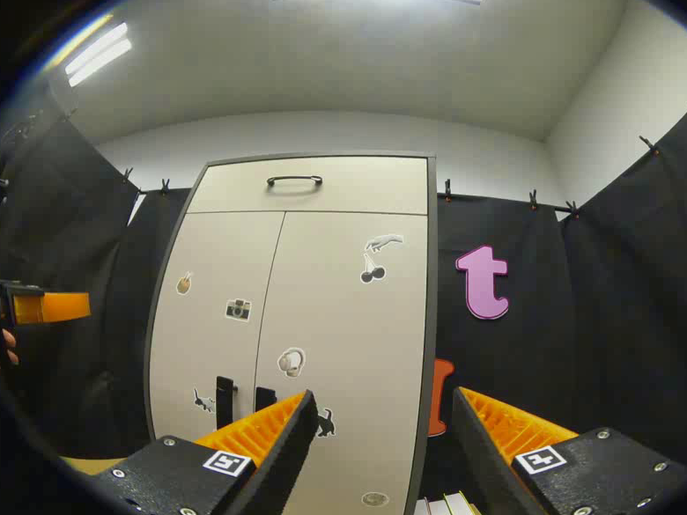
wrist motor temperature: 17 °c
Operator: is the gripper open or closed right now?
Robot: it's open
Operator: Who's farther from the camera here, the tall beige double-door shoe cabinet @ x=292, y=335 or the spot at pixel x=540, y=246?
Robot: spot at pixel x=540, y=246
Operator: Depth difference? the black cloth wall @ x=609, y=310 vs. the spot at pixel x=267, y=462. I need it in cm. Roughly is fine. Leave out the unit.
Robot: 53
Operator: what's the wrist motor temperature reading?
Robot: 17 °c
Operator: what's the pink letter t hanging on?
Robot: the black cloth
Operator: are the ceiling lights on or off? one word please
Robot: on
